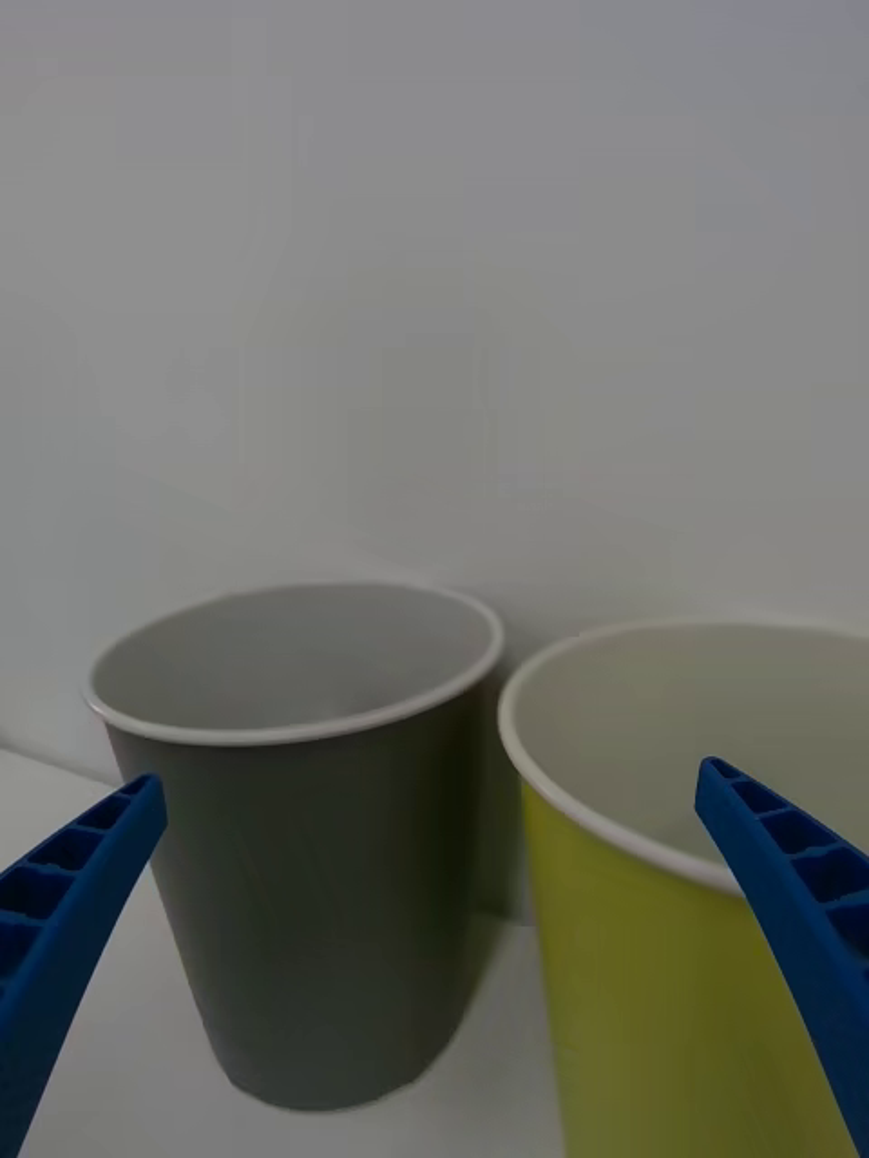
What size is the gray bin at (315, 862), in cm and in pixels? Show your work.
Actual span: about 28.0 cm
Edge pixels: (268, 591), (434, 1056)
Span in the image = sqrt((434 - 268)^2 + (1056 - 591)^2) = 494 px
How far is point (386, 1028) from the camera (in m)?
0.350
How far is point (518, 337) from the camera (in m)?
0.360
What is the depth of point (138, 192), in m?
0.441
